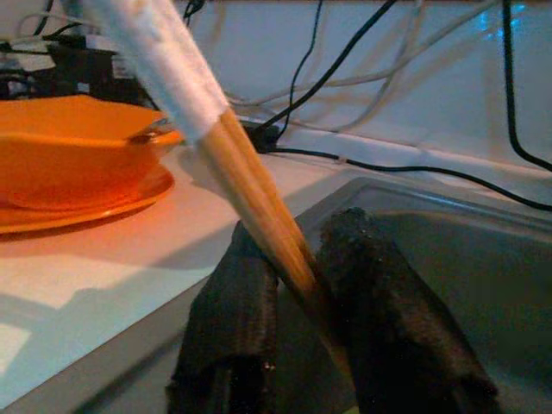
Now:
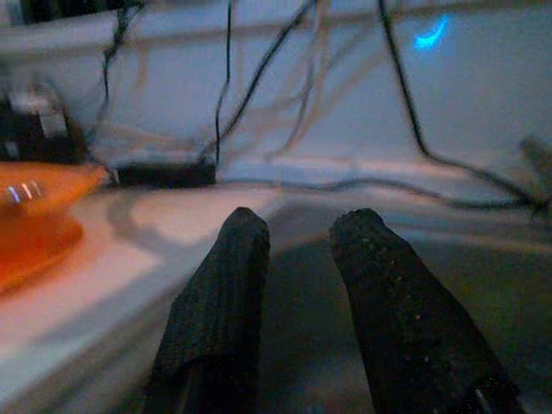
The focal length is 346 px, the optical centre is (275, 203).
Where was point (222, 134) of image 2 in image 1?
[295, 101]
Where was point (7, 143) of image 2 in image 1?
[80, 82]
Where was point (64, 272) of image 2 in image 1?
[157, 212]
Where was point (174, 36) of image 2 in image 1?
out of view
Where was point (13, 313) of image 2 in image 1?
[125, 242]
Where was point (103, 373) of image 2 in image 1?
hidden
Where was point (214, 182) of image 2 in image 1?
[275, 150]
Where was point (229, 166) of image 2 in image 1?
[294, 136]
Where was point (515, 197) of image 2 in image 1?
out of view
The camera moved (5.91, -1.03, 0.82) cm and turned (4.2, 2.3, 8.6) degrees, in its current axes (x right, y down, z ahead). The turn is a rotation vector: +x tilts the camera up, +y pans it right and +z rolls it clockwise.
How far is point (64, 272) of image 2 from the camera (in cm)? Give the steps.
In image 1: (157, 212)
Lens distortion: small
Corrected for the turn = (157, 212) rotated by (-4.2, -2.3, -8.6) degrees = (145, 257)
Parallax in x = 145 - 64 = 81 px
Pixels from centre = 145 - 275 = -130 px
Depth = (focal length · move right - pixels from centre · move ahead) / parallax = (346 · 5.91 - (-130) · 0.82) / 81 = (2044.86 - (-106.6)) / 81 = 2151.46 / 81 = 26.6 cm
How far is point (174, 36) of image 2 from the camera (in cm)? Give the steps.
In image 1: out of view, so can't triangulate
Depth by eye ≈ 46.7 cm
